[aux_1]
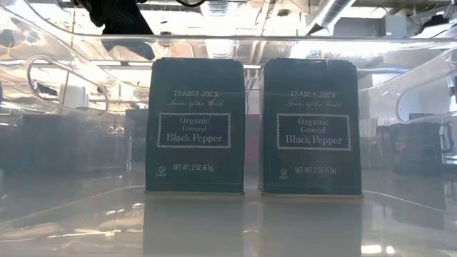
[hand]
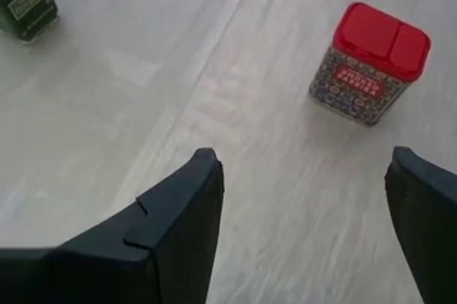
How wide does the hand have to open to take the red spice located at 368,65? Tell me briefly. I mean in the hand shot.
Probably around 6.3 cm.

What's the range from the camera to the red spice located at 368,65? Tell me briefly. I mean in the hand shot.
Approximately 28.6 cm.

